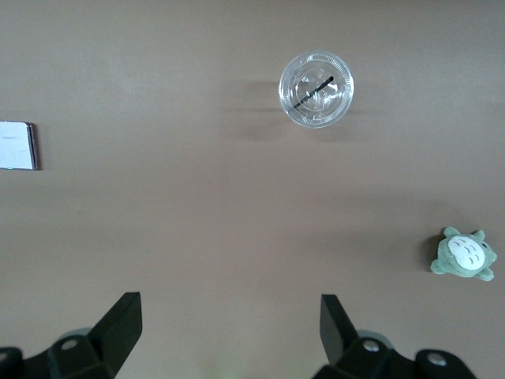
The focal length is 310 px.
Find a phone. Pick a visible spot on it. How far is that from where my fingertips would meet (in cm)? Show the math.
Where the fingertips would meet: at (234, 302), depth ≈ 16.4 cm
Phone: at (17, 145), depth ≈ 54.7 cm
Ahead = object depth - fingertip depth = 54.7 - 16.4 = 38.3 cm
Right of the fingertips ≈ -41.8 cm
Down from the fingertips ≈ -14.1 cm
Distance = √(ahead² + right² + down²) = √(38.3² + (-41.8)² + (-14.1)²) = 58.4 cm
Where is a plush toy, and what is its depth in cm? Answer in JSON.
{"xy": [464, 256], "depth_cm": 53.2}
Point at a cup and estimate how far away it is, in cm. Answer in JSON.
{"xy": [316, 89], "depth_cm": 40.6}
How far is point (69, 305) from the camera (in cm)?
63.2
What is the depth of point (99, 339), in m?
0.112
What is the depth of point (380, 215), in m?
0.583
